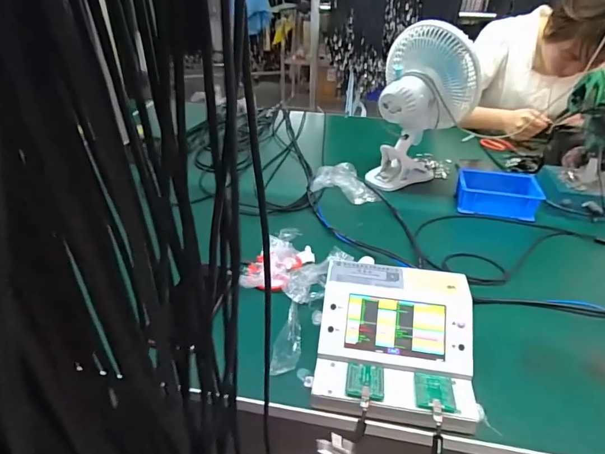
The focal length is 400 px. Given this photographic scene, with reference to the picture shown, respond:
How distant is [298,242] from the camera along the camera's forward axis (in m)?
0.678

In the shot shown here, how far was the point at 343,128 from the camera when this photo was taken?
1.123 metres

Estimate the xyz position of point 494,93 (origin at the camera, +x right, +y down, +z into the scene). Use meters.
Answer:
(0.558, -0.388, 1.156)

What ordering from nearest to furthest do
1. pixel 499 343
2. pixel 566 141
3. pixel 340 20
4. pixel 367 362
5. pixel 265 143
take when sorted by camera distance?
pixel 367 362
pixel 499 343
pixel 566 141
pixel 265 143
pixel 340 20

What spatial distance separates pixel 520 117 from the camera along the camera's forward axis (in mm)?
995

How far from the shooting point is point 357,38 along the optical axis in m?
1.638

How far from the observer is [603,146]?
0.742m

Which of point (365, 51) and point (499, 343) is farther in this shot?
point (365, 51)

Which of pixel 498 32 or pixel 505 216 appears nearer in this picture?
pixel 505 216

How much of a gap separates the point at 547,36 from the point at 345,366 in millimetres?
985

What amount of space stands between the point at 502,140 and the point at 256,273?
2.594ft

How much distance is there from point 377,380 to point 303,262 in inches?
9.40

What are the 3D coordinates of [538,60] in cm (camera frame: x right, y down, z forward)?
(64.3, -45.5, 108.7)

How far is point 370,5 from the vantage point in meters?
1.542

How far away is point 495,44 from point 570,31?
0.216 metres

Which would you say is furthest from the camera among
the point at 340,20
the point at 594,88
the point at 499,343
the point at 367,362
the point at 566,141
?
the point at 340,20

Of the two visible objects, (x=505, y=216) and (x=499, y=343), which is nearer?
(x=499, y=343)

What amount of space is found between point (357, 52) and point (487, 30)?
65.5 cm

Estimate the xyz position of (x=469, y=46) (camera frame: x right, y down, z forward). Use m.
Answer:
(0.310, -0.334, 0.737)

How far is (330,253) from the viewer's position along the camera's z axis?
651mm

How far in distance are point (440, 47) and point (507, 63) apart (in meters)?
0.478

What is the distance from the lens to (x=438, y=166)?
947 millimetres

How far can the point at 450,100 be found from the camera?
0.788 metres
